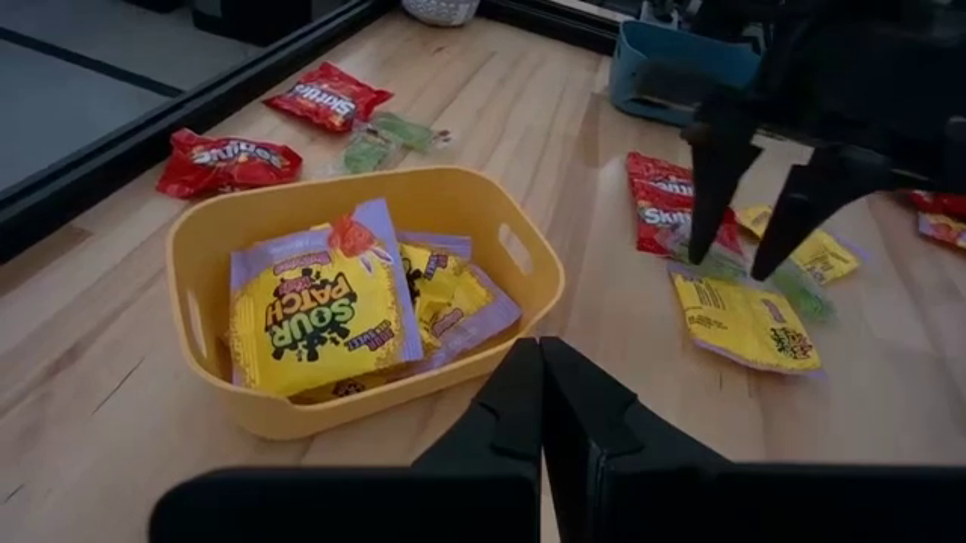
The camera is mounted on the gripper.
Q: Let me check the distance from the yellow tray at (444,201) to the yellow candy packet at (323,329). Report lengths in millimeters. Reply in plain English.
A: It comes to 102 mm.
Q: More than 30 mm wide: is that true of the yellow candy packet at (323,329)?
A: Yes
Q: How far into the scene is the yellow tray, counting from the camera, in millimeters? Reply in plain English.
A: Looks like 263 mm.
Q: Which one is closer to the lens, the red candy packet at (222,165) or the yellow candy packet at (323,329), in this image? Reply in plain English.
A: The yellow candy packet is the nearer one.
